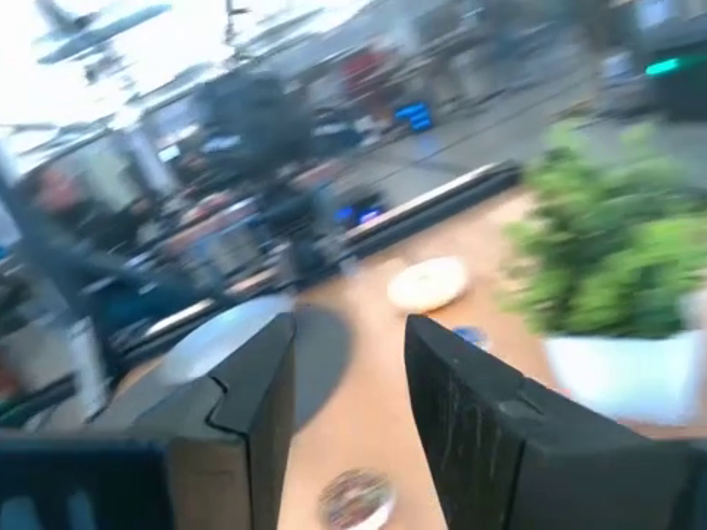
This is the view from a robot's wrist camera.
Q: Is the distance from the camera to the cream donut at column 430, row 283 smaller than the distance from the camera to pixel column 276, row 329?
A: Nope
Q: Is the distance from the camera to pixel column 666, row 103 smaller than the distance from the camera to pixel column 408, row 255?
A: Nope
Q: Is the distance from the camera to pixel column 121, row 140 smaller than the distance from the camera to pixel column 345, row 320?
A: Nope
